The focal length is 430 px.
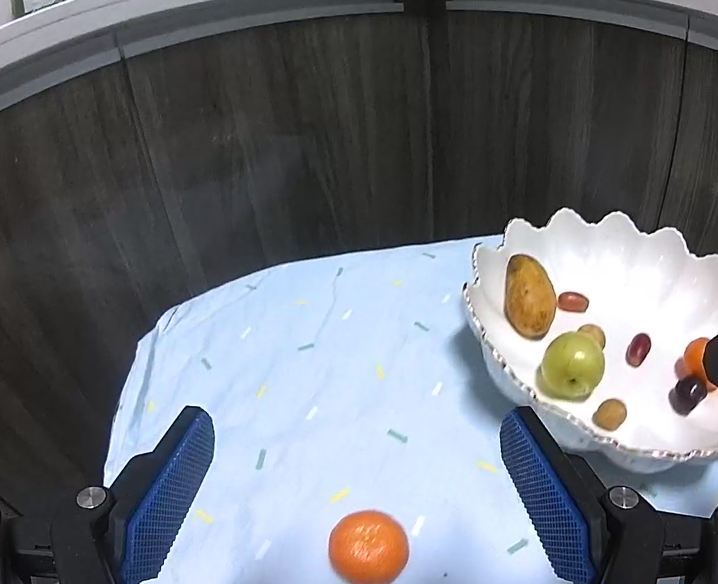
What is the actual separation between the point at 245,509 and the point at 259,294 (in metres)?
0.234

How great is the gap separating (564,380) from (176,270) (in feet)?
1.361

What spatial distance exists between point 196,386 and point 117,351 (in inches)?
7.43

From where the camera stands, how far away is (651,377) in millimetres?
284

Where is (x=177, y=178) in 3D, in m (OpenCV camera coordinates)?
(-0.196, -0.123, 0.418)

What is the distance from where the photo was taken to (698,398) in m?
0.239

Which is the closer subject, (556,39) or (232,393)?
(232,393)

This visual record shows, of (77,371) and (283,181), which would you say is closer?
(77,371)

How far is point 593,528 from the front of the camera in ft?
0.207

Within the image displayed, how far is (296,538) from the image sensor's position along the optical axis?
22.7 cm

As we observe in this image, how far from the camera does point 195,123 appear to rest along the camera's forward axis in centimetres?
40.4

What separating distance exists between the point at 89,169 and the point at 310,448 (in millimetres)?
332

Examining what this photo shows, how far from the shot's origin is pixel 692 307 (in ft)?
1.032

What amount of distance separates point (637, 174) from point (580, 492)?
503mm

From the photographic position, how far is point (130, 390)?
0.322 meters

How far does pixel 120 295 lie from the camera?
0.423 m

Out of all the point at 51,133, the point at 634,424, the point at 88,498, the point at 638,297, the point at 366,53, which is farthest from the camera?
the point at 366,53

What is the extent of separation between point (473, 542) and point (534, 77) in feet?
1.738

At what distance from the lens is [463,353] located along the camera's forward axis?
34.3 centimetres

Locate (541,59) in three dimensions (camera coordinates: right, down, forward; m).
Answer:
(0.235, -0.300, 0.451)

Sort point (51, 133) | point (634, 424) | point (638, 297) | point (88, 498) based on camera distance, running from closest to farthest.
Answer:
1. point (88, 498)
2. point (634, 424)
3. point (51, 133)
4. point (638, 297)

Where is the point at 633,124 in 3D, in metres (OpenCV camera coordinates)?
(0.329, -0.202, 0.402)

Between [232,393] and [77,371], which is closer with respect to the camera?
[232,393]
